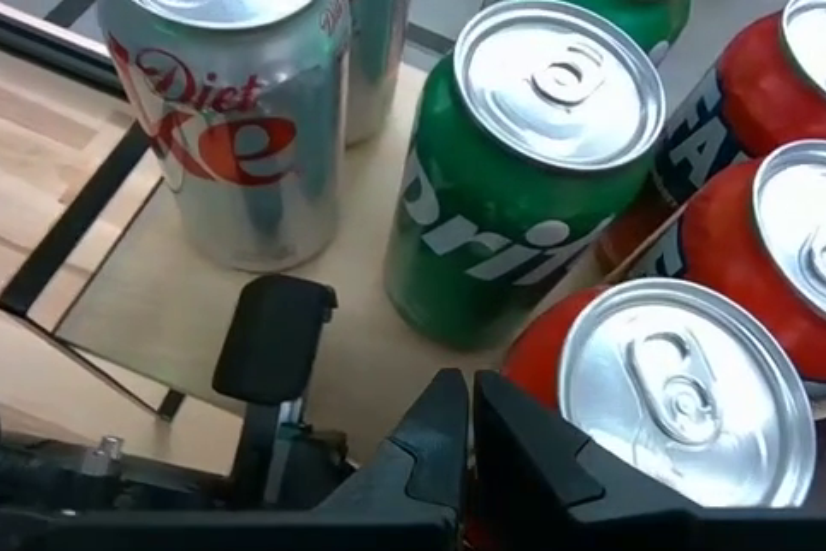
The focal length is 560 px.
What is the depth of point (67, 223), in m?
0.19
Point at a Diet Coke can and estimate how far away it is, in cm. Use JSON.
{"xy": [235, 127], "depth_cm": 14.6}
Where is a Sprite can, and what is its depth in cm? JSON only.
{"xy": [525, 163], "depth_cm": 12.8}
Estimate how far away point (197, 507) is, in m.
0.15
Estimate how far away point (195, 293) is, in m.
0.23
